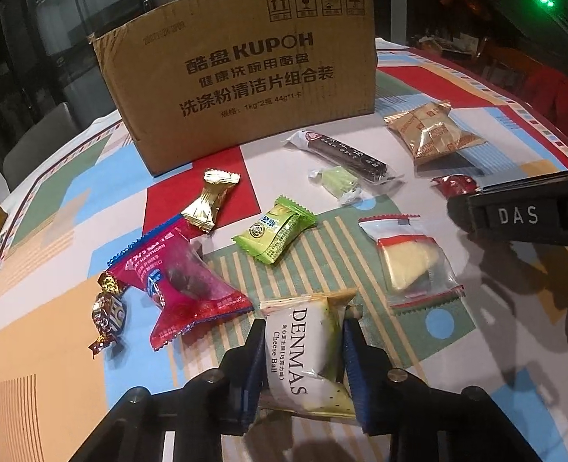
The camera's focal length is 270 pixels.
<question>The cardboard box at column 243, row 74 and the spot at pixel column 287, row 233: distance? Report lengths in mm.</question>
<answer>Just about 140 mm.</answer>
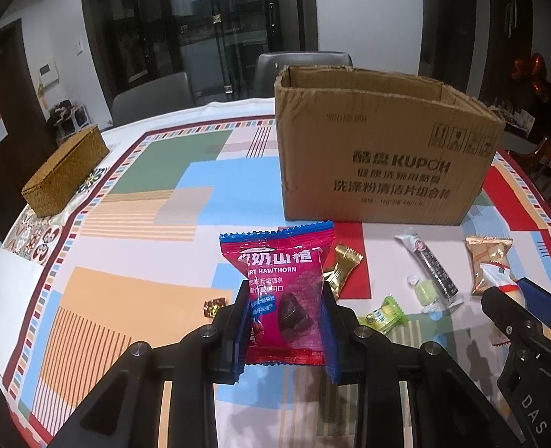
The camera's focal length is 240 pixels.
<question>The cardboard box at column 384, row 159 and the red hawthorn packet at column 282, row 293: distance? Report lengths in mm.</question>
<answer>Just about 162 mm.</answer>
